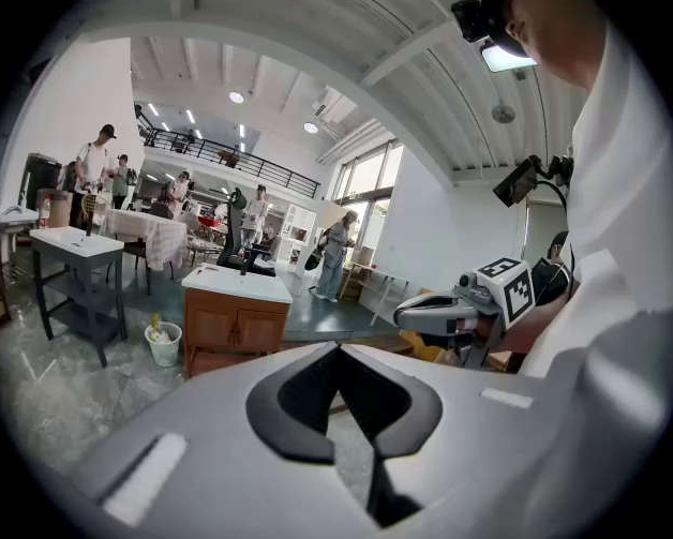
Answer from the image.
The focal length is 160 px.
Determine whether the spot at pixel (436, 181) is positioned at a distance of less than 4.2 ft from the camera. No
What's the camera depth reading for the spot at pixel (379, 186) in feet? It's 13.4 ft away.
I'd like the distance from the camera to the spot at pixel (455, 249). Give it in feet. I'd estimate 6.6 ft.
